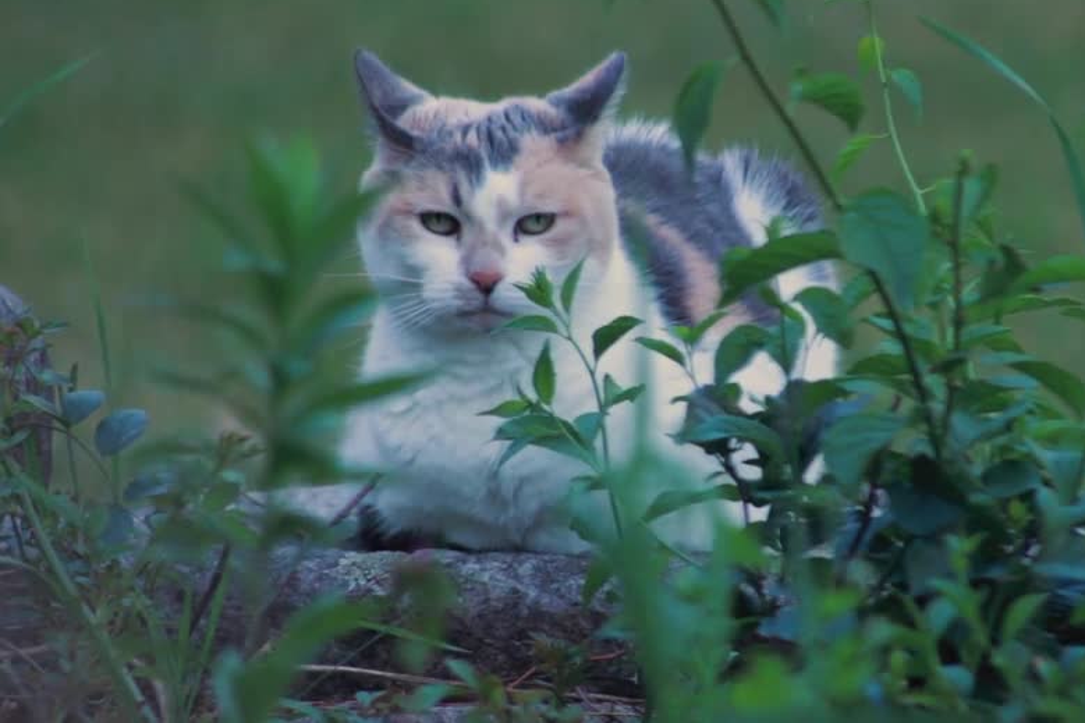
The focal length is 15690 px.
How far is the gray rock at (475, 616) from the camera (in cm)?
673.3
